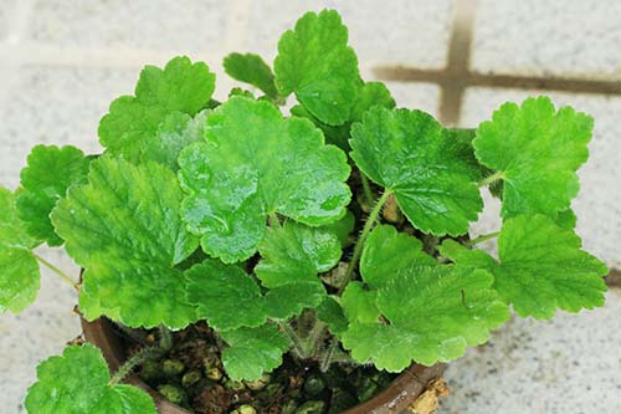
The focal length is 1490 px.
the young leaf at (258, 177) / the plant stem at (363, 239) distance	5.1 cm
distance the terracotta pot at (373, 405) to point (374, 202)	7.1 cm
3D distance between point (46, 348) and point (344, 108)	18.0 cm
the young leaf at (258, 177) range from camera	46.5 cm
